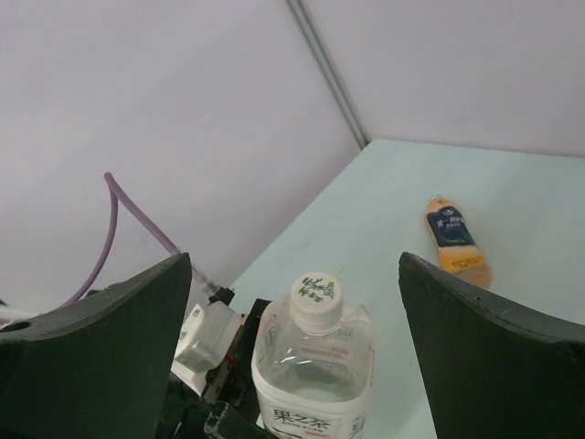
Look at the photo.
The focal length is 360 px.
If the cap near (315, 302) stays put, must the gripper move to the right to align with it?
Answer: Yep
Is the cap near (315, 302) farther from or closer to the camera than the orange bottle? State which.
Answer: Closer
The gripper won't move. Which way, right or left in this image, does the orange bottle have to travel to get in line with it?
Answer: Left
